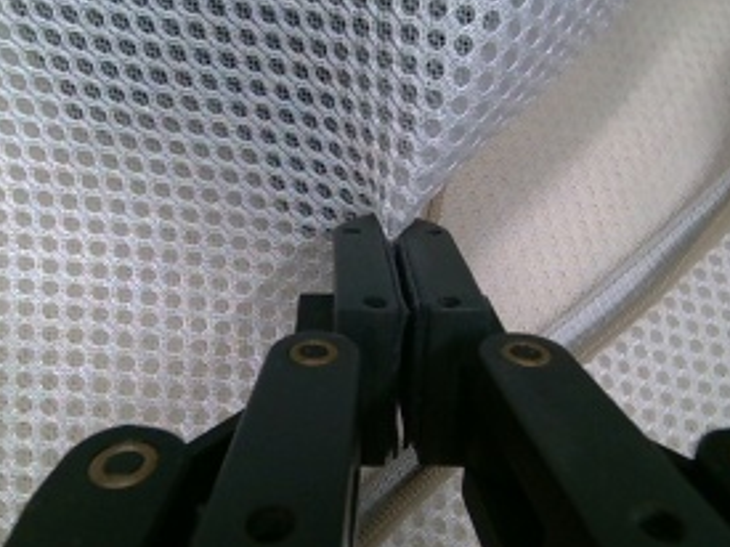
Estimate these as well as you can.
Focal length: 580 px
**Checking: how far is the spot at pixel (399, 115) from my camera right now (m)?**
0.099

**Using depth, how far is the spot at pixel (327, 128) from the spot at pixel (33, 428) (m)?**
0.074

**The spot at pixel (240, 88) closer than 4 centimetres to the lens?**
no

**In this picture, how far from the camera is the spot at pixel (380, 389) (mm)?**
78

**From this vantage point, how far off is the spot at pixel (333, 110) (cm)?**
10.3

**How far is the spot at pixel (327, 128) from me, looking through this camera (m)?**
0.104

